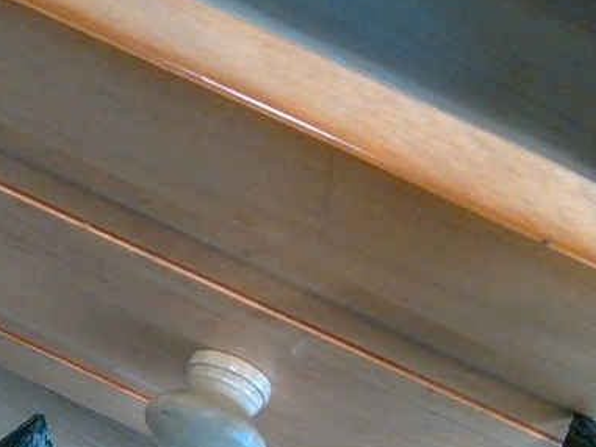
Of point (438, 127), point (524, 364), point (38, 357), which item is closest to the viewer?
point (438, 127)

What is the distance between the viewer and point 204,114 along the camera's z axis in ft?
0.22

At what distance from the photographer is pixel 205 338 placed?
0.11 metres

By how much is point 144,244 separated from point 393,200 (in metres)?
0.04

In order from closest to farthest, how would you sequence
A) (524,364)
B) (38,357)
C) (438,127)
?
1. (438,127)
2. (524,364)
3. (38,357)

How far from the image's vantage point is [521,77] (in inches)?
11.08

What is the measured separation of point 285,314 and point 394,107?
4.1cm

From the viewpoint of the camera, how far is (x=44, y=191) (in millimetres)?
92

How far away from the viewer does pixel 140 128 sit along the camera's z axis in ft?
0.24

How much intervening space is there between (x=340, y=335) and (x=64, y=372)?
8.6cm

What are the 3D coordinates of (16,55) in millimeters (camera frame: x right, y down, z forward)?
(-32, -19, 70)

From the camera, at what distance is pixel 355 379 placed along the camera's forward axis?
102mm

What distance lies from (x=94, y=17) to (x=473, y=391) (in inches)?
2.91

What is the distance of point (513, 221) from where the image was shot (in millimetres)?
67

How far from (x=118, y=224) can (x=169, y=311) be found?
0.02 metres

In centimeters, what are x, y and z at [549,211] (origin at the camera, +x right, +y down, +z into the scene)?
(2.6, -0.1, 6.7)

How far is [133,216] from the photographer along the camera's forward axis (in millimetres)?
89

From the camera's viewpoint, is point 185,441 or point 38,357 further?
point 38,357

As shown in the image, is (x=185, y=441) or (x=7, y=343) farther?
(x=7, y=343)

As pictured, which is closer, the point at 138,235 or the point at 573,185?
the point at 573,185

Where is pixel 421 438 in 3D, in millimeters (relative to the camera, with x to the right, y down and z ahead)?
(22, 38, 109)

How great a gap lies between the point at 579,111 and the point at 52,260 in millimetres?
242

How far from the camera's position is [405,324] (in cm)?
8.6
